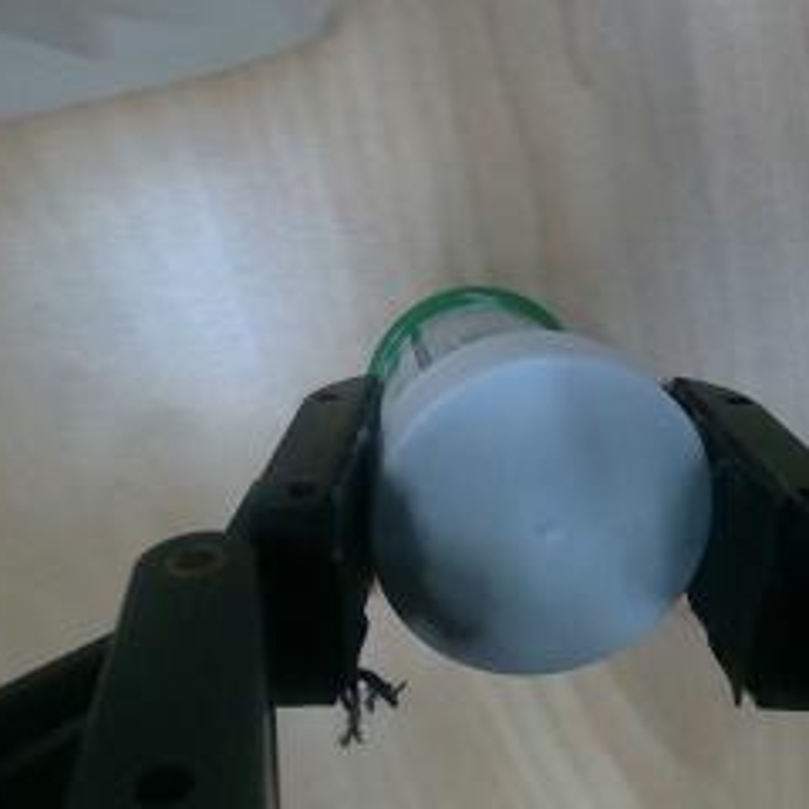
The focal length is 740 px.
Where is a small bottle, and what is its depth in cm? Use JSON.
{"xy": [544, 470], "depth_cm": 7.9}
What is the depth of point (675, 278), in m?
0.17
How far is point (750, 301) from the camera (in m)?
0.17
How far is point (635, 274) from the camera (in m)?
0.17
